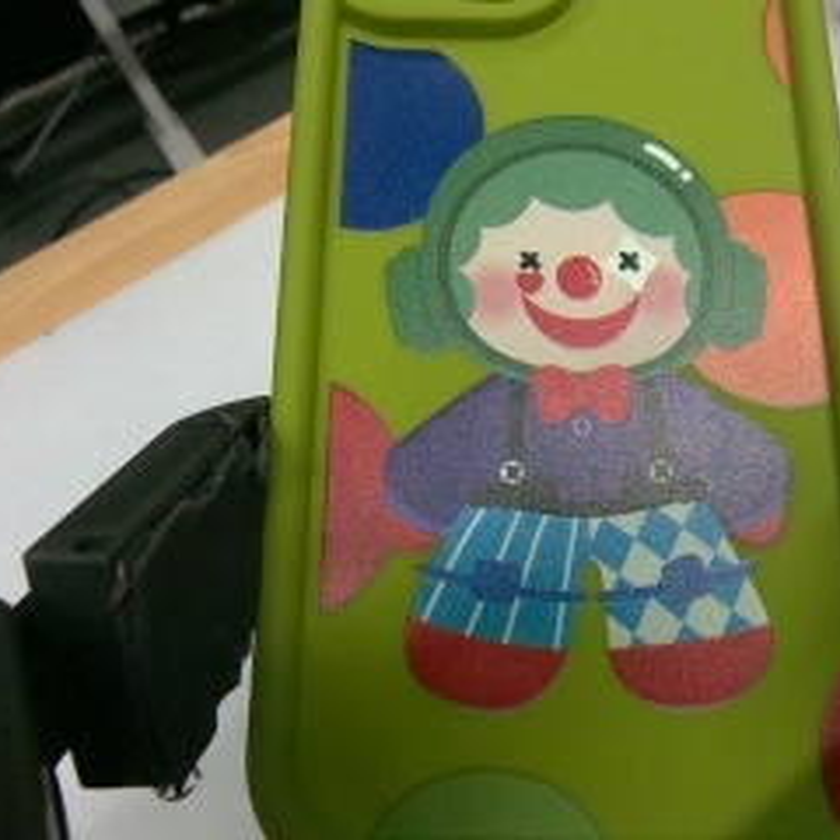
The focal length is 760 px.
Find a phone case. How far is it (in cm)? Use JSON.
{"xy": [586, 652], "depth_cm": 8.2}
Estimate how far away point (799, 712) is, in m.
0.082
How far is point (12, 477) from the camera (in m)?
0.283
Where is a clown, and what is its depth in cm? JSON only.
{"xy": [579, 274], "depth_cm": 9.1}
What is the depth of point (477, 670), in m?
0.081
